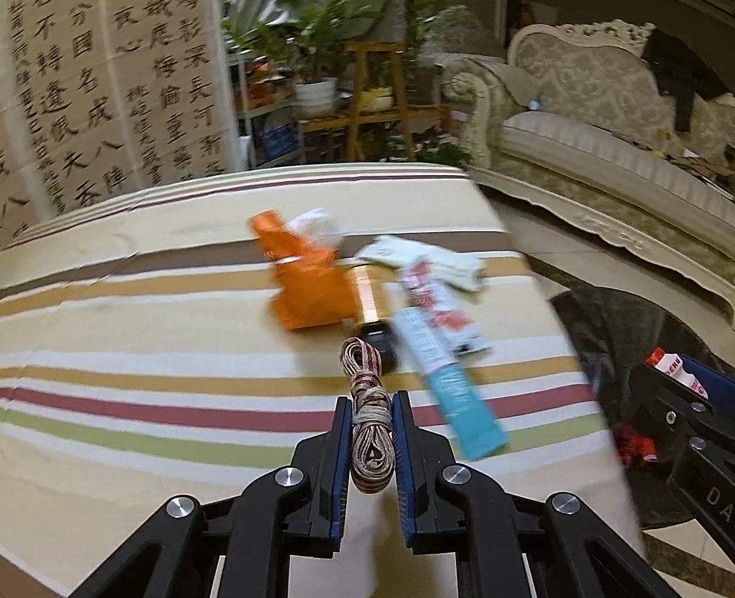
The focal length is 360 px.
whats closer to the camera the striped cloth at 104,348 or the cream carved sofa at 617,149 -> The striped cloth is closest.
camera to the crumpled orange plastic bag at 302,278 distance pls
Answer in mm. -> Close to 184 millimeters.
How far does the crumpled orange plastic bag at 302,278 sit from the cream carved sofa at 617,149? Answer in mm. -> Roughly 1545 millimeters.
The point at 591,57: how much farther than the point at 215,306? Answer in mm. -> 1113 millimeters behind.
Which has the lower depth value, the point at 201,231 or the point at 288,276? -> the point at 288,276
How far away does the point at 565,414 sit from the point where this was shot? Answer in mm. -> It's roughly 160 millimeters from the lens.
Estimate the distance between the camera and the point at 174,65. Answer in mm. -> The point at 174,65 sits about 729 millimeters away.
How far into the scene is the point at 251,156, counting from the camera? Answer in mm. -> Looks like 1279 millimeters.
